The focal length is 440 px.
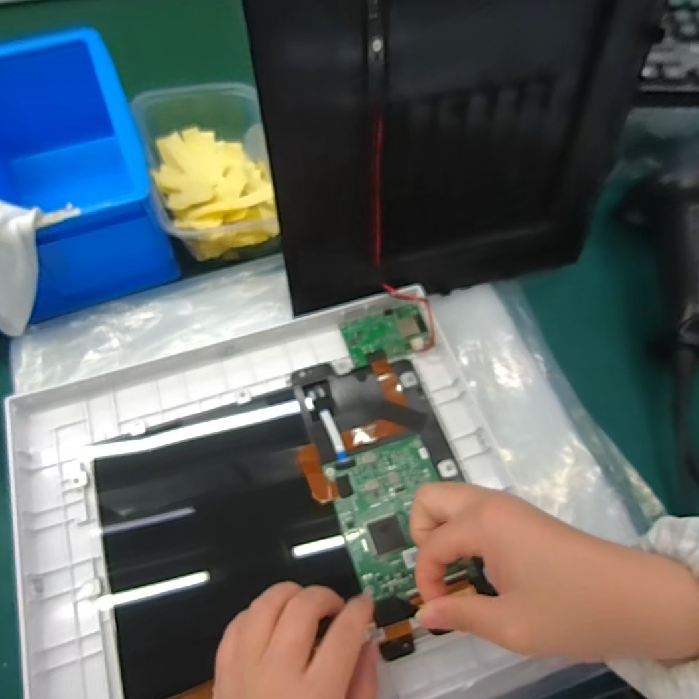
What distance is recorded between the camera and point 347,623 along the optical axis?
0.196m

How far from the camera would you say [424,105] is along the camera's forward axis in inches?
10.98

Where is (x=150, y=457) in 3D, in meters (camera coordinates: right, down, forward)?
(-0.474, 0.263, 1.000)

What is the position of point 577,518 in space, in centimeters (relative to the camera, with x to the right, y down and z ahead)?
(14.9, 11.2, 27.8)

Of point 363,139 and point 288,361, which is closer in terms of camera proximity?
point 363,139

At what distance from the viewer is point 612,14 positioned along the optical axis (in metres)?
0.287

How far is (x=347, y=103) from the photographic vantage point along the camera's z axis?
0.264 metres

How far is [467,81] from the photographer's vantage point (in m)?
0.282

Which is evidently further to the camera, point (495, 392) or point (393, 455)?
point (495, 392)

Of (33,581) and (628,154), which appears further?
(628,154)

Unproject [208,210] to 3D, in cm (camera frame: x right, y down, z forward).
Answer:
(-11.3, -10.5, 36.6)

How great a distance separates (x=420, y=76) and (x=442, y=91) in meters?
0.018

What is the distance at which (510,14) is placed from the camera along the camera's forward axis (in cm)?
27.1

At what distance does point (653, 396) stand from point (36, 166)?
0.559 metres

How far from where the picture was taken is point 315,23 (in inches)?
9.46

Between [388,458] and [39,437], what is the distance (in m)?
0.242

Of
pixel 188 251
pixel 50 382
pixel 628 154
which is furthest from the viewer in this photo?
pixel 628 154

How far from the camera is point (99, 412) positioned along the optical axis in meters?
0.301

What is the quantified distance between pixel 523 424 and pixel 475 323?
0.287ft

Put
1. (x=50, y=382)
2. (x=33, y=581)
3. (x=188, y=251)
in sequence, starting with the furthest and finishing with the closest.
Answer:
(x=188, y=251) > (x=50, y=382) > (x=33, y=581)

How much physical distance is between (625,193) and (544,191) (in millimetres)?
139

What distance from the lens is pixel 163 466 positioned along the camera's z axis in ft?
3.378

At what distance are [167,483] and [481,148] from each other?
101.2 centimetres
